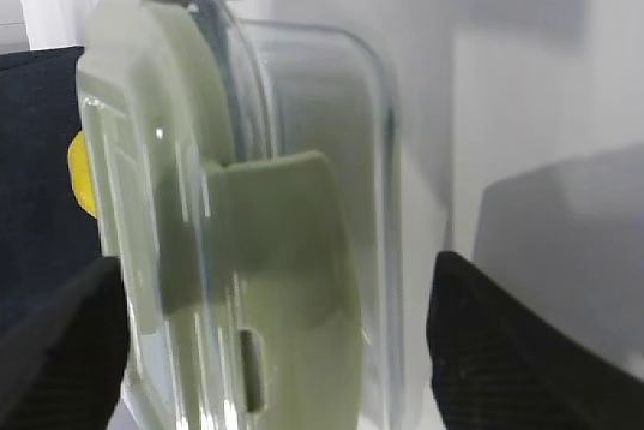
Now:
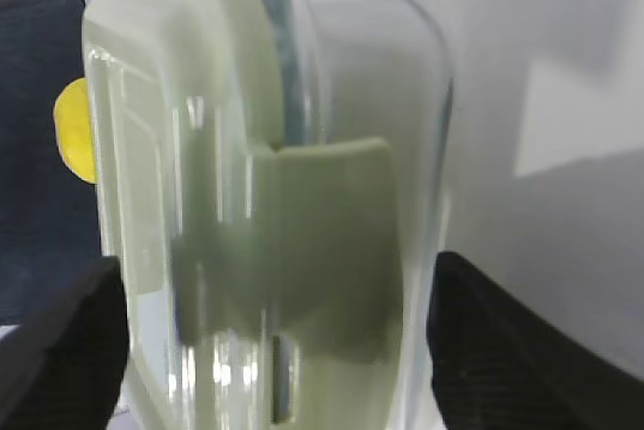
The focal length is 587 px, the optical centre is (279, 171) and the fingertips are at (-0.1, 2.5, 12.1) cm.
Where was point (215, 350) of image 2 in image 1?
[193, 350]
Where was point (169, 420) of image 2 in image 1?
[168, 423]
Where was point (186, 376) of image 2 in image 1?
[174, 378]
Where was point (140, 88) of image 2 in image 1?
[123, 123]
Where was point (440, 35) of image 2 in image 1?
[378, 62]
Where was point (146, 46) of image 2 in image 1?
[121, 90]
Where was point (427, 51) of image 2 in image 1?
[366, 76]
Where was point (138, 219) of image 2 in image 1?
[133, 247]
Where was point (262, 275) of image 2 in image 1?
[224, 278]
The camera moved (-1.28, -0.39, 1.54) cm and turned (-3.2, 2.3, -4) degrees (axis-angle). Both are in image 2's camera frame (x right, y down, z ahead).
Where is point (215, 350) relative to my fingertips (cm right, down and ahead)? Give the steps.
In image 1: (193, 350)
Lens distortion: small
With the camera's turn undone = (193, 350) rotated by (3.2, -2.3, 4) degrees = (159, 309)
Shift in x = 159 − 215 = -56 px
Pixels from centre = 159 − 279 = -120 px
Depth = (focal length × move right − pixels from centre × move ahead) ÷ shift = (587 × (-1.28) − (-120) × 1.54) ÷ (-56) = (-751.36 − (-184.8)) ÷ (-56) = -566.56 ÷ (-56) = 10.1 cm
Right of the camera = (x − centre x) × depth ÷ focal length = (215 − 279) × 10.1 ÷ 587 = -1.1 cm
Down from the camera = (y − centre y) × depth ÷ focal length = (350 − 171) × 10.1 ÷ 587 = 3.1 cm
From the fingertips = (right, down, depth) − fingertips = (-1.1, 3.1, 10.1) − (-0.1, 2.5, 12.1) = (-1.0, 0.6, -2.0) cm
Is that point where the fingertips would close? yes
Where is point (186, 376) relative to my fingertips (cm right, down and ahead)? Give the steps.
In image 1: (174, 378)
Lens distortion: small
With the camera's turn undone = (174, 378) rotated by (3.2, -2.3, 4) degrees = (139, 335)
Shift in x = 139 − 186 = -47 px
Pixels from centre = 139 − 279 = -140 px
Depth = (focal length × move right − pixels from centre × move ahead) ÷ shift = (587 × (-1.28) − (-140) × 1.54) ÷ (-47) = (-751.36 − (-215.6)) ÷ (-47) = -535.76 ÷ (-47) = 11.4 cm
Right of the camera = (x − centre x) × depth ÷ focal length = (186 − 279) × 11.4 ÷ 587 = -1.8 cm
Down from the camera = (y − centre y) × depth ÷ focal length = (376 − 171) × 11.4 ÷ 587 = 4.0 cm
From the fingertips = (right, down, depth) − fingertips = (-1.8, 4.0, 11.4) − (-0.1, 2.5, 12.1) = (-1.7, 1.5, -0.7) cm
Is that point where the fingertips would close? maybe
